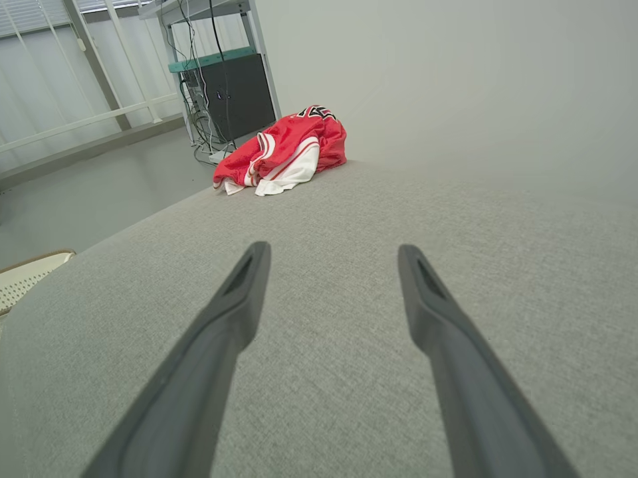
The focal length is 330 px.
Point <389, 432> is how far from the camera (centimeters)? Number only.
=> 16.2
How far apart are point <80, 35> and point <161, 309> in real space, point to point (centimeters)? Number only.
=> 293.3
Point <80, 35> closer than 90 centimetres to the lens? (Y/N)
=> N
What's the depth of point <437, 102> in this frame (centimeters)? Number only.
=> 65.5
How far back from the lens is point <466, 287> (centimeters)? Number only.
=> 22.7
